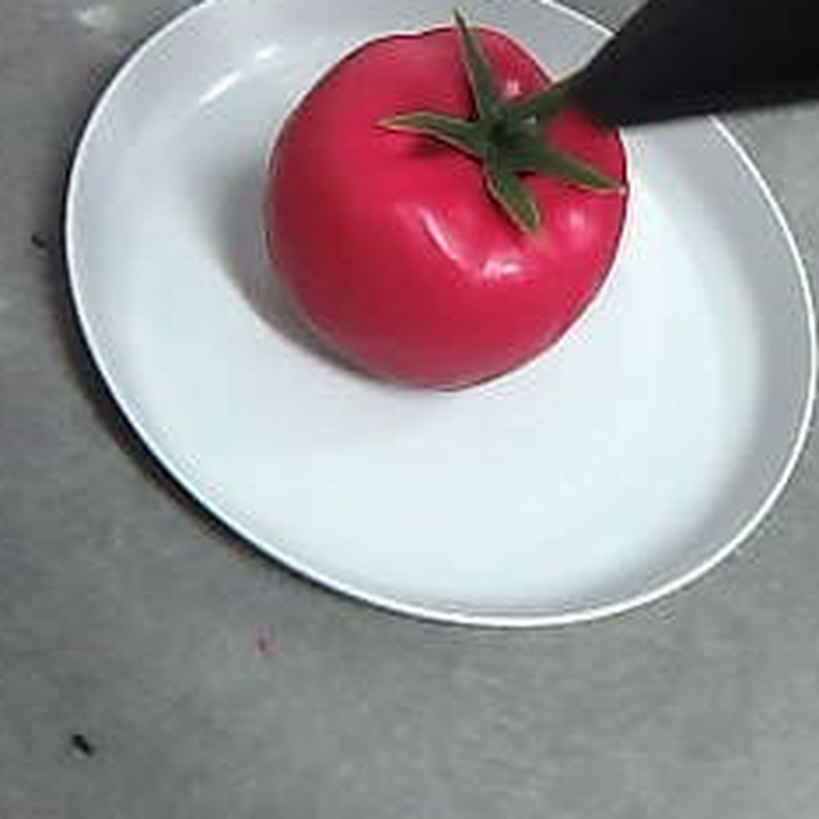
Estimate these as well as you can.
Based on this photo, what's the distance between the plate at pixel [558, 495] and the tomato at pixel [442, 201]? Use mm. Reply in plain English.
About 83 millimetres, straight-line.

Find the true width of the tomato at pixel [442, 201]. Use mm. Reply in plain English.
roughly 75 millimetres

